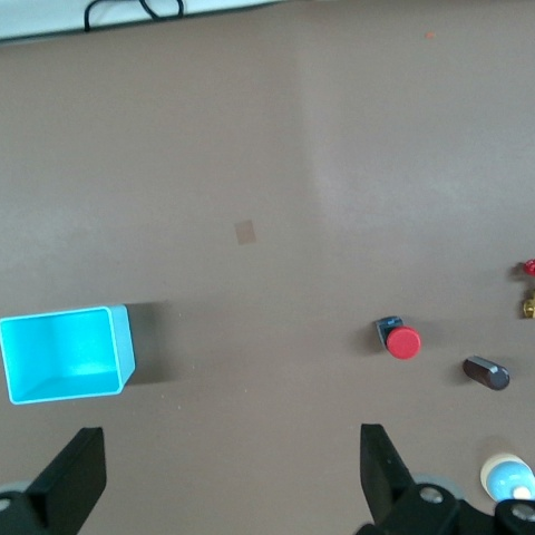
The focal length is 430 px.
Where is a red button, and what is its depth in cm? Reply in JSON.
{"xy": [404, 339], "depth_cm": 49.4}
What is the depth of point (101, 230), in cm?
57.9
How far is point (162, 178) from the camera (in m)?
0.570
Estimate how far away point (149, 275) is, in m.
0.581
